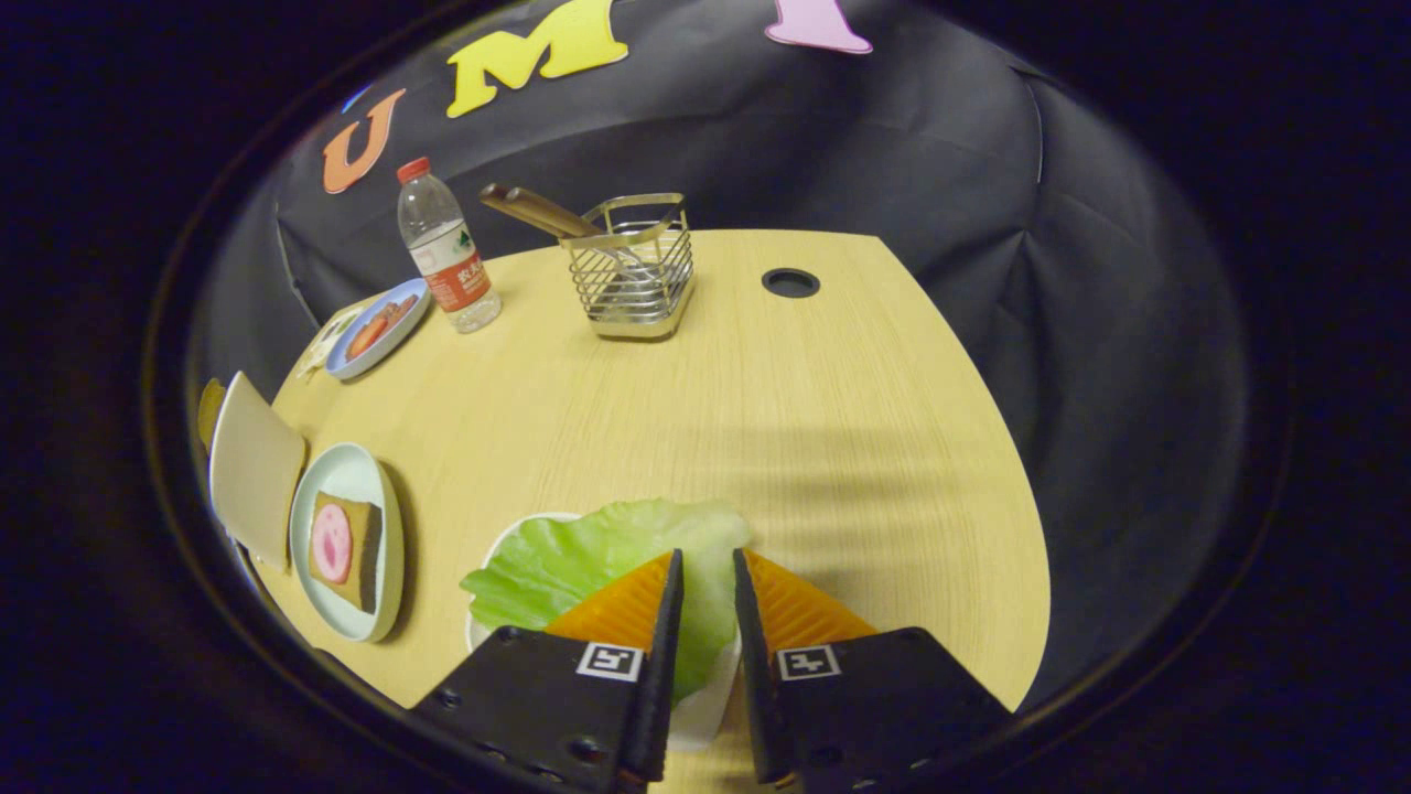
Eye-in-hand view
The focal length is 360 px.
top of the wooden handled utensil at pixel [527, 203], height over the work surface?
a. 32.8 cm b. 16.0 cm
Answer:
b.
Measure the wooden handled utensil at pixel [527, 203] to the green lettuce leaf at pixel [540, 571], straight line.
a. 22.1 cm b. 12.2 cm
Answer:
a.
